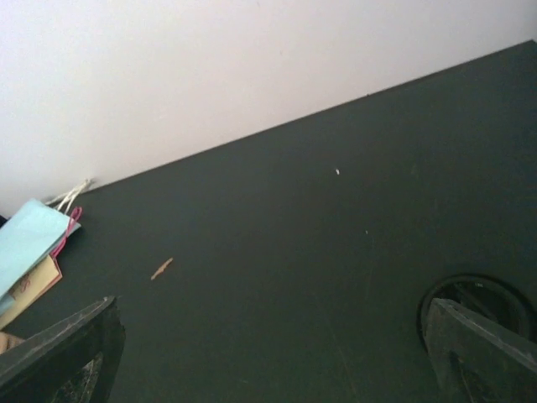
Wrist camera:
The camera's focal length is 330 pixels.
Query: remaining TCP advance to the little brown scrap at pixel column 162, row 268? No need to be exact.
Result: Around 12 inches
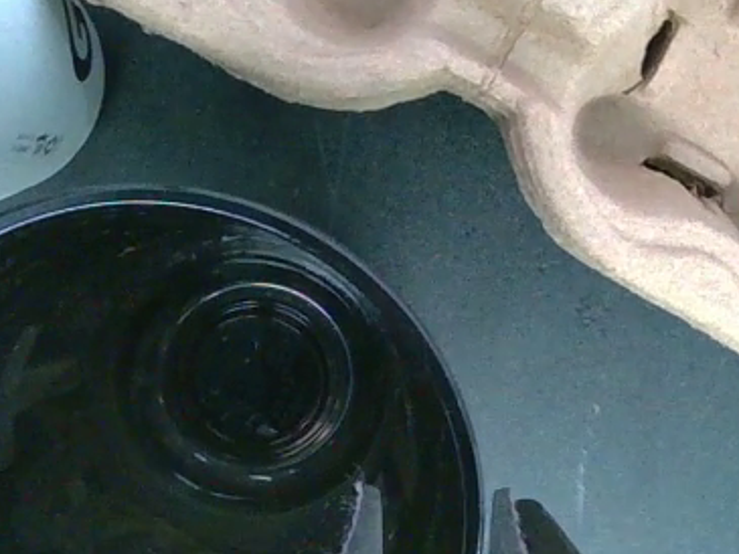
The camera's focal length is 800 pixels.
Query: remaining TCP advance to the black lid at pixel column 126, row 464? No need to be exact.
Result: Around 2 inches
